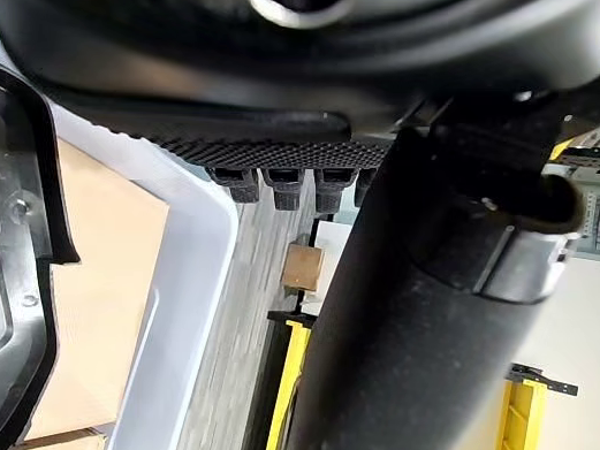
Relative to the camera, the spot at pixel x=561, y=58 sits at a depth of 1.7 inches.
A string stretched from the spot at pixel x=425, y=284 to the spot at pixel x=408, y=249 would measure 0.3 inches.
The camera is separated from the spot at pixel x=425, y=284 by 2.5 inches.
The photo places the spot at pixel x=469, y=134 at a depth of 2.2 inches.
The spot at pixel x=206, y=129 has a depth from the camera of 2.5 inches.
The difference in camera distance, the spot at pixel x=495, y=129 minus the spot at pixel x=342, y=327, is -1.0 inches.
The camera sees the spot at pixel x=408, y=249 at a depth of 2.5 inches.
